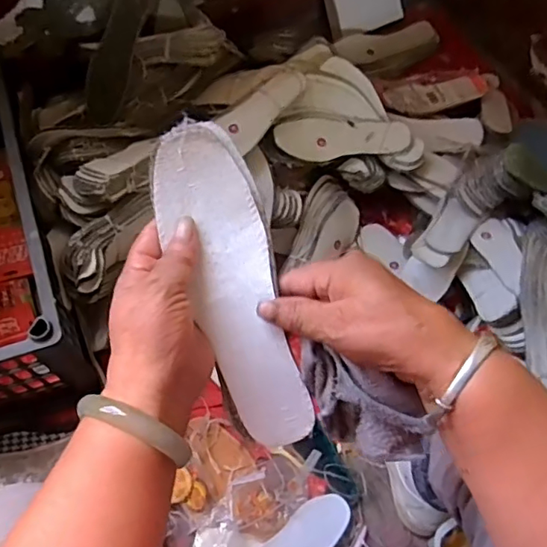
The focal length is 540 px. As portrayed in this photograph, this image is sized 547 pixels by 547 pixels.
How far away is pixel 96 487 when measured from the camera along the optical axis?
0.922 ft

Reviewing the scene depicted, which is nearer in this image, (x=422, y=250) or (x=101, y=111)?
(x=422, y=250)

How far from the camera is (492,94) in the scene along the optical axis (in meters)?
1.081

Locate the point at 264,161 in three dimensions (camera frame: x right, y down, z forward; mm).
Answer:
(-16, -172, 860)

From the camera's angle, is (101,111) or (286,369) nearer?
(286,369)

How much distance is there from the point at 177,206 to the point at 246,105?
1.773 ft

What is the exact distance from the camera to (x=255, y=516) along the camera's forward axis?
739 mm

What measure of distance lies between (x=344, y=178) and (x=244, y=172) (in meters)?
0.584

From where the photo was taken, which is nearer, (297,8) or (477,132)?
(477,132)

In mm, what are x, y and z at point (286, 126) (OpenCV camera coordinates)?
(18, -229, 877)

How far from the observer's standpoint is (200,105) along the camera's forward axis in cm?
93.6

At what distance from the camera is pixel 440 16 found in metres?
1.276

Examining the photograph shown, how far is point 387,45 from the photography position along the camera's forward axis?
1.161 meters

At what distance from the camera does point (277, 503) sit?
2.459ft

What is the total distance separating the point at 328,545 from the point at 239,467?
16.0 cm

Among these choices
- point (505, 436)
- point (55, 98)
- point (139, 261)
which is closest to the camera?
point (505, 436)

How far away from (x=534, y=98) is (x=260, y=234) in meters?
0.992

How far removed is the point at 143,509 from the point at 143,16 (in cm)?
82.1

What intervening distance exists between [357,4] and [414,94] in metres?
0.357

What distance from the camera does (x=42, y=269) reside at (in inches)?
24.07

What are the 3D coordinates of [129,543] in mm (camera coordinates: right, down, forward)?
(-78, 146, 279)

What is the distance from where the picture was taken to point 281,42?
0.938 m

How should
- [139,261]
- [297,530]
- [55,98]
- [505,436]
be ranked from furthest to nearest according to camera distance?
[55,98]
[297,530]
[139,261]
[505,436]
